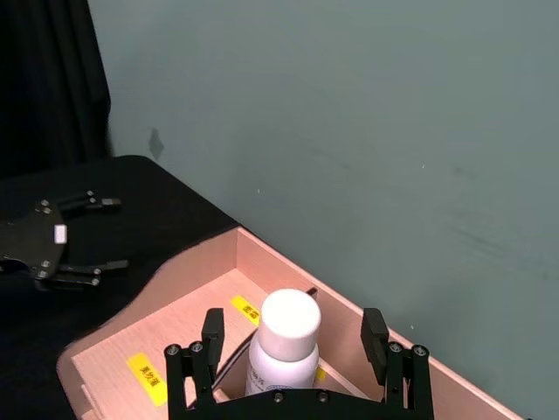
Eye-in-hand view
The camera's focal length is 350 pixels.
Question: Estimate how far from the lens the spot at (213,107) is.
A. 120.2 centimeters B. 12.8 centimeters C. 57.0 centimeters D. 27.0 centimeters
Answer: C

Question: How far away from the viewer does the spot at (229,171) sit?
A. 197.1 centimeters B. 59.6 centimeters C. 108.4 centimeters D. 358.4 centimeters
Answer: B

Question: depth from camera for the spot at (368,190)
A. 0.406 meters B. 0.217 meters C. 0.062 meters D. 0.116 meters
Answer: A

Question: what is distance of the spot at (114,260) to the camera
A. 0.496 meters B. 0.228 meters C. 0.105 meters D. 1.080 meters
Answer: A

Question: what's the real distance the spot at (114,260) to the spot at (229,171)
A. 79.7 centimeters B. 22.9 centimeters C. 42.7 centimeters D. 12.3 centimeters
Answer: B

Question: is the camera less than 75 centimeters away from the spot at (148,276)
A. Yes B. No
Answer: A

